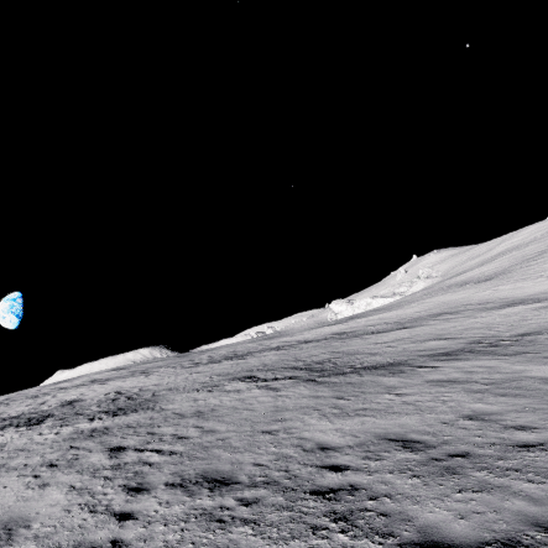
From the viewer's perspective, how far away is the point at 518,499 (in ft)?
20.9

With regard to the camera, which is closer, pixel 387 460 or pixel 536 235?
pixel 387 460

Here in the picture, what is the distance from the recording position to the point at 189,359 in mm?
45504

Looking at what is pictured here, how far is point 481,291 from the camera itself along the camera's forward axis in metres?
44.9

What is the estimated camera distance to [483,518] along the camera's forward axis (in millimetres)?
5942

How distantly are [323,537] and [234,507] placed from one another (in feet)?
6.05

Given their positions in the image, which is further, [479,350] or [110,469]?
[479,350]

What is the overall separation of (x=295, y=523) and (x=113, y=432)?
10.1m

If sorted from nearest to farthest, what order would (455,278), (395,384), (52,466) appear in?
1. (52,466)
2. (395,384)
3. (455,278)

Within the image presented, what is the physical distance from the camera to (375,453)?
874 cm

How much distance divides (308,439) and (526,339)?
47.0 feet

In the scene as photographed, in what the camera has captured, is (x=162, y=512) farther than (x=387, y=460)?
No

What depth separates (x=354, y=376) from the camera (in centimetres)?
1731

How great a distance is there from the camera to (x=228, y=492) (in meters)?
7.63

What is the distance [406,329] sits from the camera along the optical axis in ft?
101

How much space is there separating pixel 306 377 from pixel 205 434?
307 inches

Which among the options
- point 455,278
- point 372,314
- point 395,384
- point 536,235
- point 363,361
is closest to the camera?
point 395,384

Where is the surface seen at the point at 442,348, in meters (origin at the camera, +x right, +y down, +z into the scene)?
(8.15, 3.73, 21.00)

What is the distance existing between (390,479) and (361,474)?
551mm

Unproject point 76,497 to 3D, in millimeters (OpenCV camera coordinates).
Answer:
(-4392, 4955, 8359)

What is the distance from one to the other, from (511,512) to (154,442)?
9.23m

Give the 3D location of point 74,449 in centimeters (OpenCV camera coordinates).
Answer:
(-659, 581, 1243)

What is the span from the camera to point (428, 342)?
23540mm
